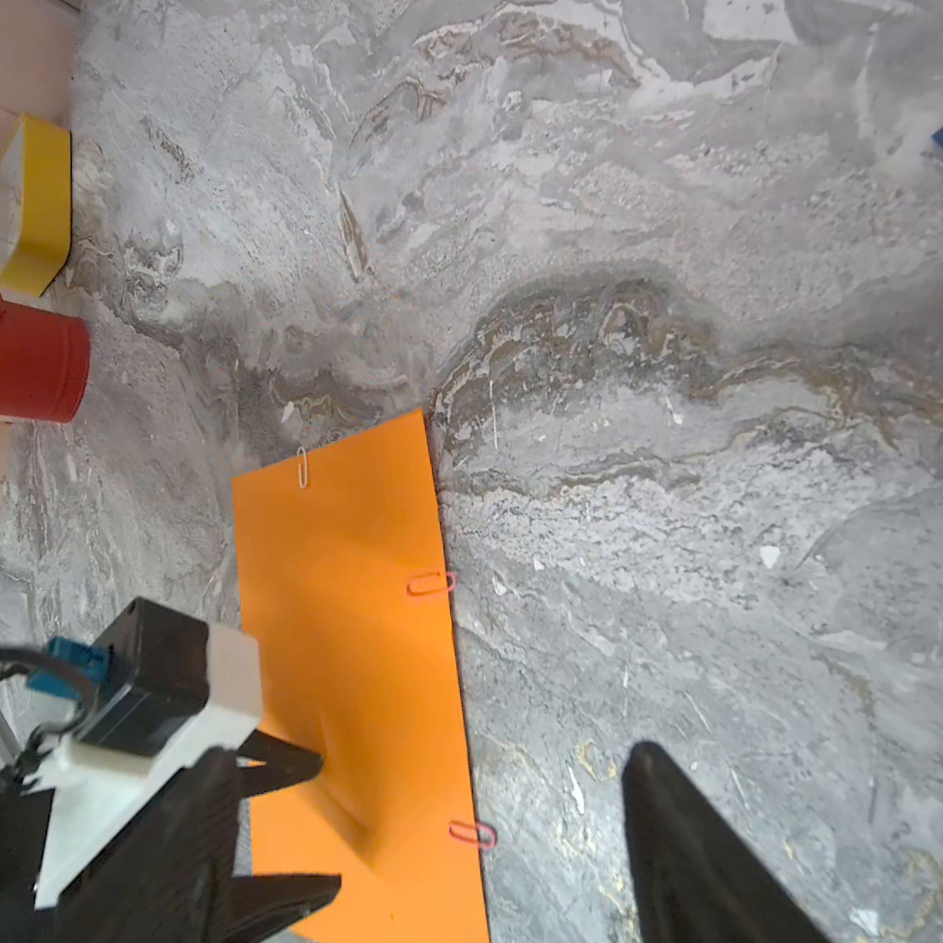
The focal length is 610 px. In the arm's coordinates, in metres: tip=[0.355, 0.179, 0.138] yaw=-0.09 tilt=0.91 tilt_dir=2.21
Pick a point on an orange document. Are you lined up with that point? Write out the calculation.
Orange document: pixel (346, 609)
Going straight down, the gripper lands at: (701, 666)
Error right in the image: about -0.164 m
Error up in the image: about 0.004 m
Image right, in the arm's axes = (cos(yaw), sin(yaw)) = (cos(-0.09), sin(-0.09)) = (0.996, -0.090)
Image up, in the arm's axes = (-sin(yaw), cos(yaw)) = (0.090, 0.996)
Move = error right * image right + error up * image up = -0.164 * (0.996, -0.090) + 0.004 * (0.090, 0.996) = (-0.163, 0.019) m
New position = tip + move = (0.355, 0.179) + (-0.163, 0.019) = (0.192, 0.198) m
Length of the move = sqrt((-0.163)^2 + 0.019^2) = 0.164 m
Lined up (within 0.02 m)? 0.164 >= 0.02, so no
